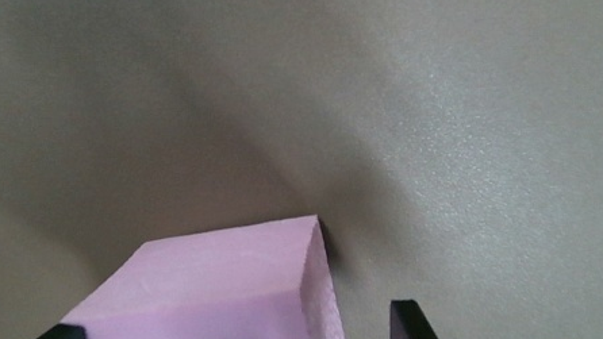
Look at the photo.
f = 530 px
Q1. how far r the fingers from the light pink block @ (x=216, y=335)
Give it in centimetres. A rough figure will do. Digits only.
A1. 4

